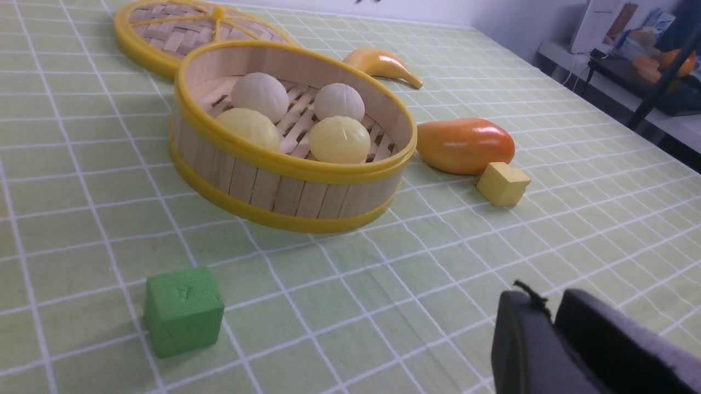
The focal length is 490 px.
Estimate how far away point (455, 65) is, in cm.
87.5
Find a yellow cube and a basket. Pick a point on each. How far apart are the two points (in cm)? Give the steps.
Yellow cube: pixel (502, 184), depth ≈ 52.0 cm
Basket: pixel (296, 193), depth ≈ 38.2 cm
Offset across the image ≈ 20.1 cm
Depth offset = 52.0 − 38.2 = 13.8 cm
Straight-line distance = √(offset across the image² + depth offset²) = √(20.1² + 13.8²) = 24.4 cm
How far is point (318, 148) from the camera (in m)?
0.430
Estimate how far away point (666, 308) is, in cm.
47.8
